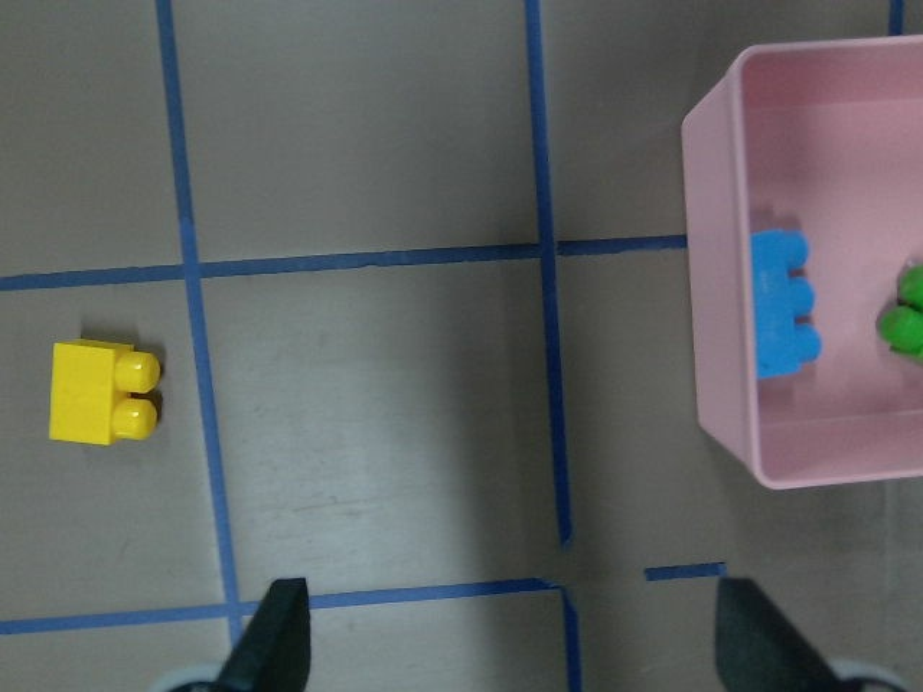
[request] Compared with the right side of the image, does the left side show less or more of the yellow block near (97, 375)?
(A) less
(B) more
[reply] B
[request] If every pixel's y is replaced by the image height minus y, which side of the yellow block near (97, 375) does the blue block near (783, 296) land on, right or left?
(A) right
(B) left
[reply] A
